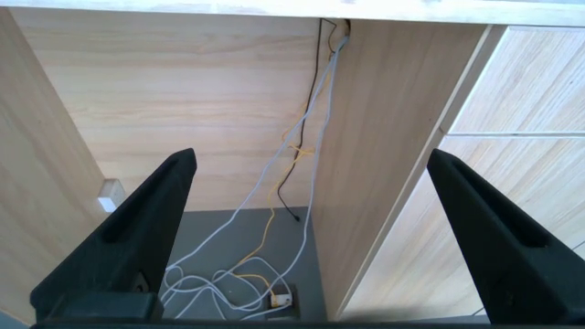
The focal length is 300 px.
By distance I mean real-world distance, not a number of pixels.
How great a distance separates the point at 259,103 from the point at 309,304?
66.7cm

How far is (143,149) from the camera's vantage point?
0.940m

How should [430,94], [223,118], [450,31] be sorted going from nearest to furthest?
[450,31] < [430,94] < [223,118]

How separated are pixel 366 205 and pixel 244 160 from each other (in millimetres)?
523

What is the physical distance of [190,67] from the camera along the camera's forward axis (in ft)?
2.475

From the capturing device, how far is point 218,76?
0.778 m

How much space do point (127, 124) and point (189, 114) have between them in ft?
0.612

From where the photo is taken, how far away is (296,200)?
1.177 metres

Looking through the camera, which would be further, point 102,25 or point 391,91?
point 102,25

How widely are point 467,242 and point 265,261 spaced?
101.9 cm

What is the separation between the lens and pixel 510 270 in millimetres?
80

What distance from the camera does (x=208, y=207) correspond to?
118.6cm

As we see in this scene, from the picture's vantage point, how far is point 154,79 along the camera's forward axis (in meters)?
0.772

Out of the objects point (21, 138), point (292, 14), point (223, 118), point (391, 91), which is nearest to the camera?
point (292, 14)

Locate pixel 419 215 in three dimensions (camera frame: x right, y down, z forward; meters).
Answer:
(0.204, 0.065, 0.468)

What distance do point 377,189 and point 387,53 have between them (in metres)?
0.231

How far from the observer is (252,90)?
81.3 centimetres

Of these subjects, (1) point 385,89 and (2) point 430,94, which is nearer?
(2) point 430,94

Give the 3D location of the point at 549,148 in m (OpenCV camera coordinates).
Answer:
(0.382, -0.038, 0.432)

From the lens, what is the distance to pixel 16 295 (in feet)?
2.165

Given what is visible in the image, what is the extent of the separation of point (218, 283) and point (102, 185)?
0.502m

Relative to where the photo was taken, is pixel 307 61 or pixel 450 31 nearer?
pixel 450 31

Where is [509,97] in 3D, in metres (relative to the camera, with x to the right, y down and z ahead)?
(0.259, -0.091, 0.347)
